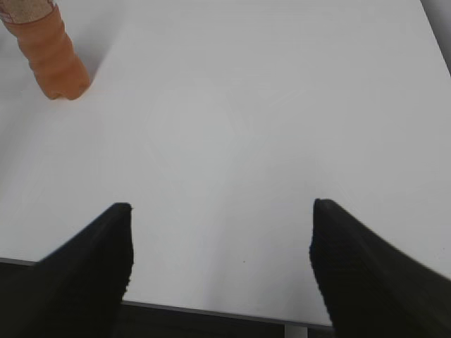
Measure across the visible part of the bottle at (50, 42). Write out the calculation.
Physical size: about 5.2 cm
Endpoints: (25, 55), (66, 35)
Size in the image = sqrt((66 - 25)^2 + (55 - 35)^2) = 46 px
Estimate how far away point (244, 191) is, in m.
0.374
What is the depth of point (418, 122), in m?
0.435
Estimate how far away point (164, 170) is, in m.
0.389
